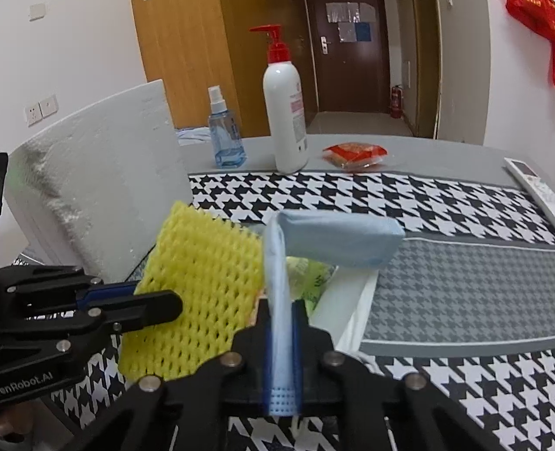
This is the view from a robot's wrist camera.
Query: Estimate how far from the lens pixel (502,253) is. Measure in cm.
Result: 18.1cm.
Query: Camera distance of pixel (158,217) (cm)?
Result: 26.7cm.
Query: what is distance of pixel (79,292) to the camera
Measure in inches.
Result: 4.7in.
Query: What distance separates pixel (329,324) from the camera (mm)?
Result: 145mm.
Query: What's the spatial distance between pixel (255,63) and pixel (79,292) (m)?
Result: 1.725m.
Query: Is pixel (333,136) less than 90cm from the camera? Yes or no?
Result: Yes.
